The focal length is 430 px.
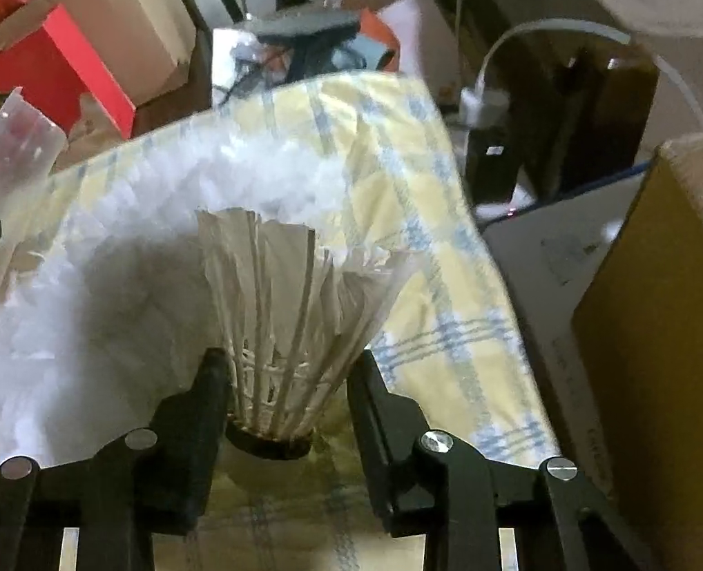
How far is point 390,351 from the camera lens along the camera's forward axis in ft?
0.53

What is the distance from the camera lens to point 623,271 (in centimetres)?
16.1

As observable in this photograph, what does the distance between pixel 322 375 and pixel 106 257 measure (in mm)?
92

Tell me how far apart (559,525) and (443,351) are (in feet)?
0.32

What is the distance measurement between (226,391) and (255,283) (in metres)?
0.03

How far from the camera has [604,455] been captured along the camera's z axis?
0.19 metres

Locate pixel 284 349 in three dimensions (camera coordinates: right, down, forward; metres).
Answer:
(-0.017, 0.016, 0.105)

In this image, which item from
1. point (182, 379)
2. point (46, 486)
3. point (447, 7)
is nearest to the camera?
point (46, 486)

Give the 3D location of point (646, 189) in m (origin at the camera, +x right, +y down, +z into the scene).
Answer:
(0.113, -0.032, 0.129)

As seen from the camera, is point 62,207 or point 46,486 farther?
point 62,207

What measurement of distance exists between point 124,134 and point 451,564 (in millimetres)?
656

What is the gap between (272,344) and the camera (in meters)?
0.10

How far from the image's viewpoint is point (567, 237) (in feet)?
0.85

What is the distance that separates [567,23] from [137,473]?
38.1 cm

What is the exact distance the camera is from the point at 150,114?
22.58 inches

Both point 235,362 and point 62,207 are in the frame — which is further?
point 62,207

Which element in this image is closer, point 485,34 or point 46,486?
point 46,486

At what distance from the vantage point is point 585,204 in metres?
0.27

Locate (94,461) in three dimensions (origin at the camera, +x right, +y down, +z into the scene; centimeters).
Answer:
(-4.7, 3.5, 6.5)

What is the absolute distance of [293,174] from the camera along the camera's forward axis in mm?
150

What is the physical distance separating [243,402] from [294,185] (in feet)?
0.26

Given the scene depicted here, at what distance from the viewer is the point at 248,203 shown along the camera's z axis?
5.60 inches

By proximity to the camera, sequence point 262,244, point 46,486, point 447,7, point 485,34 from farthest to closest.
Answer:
point 447,7, point 485,34, point 262,244, point 46,486
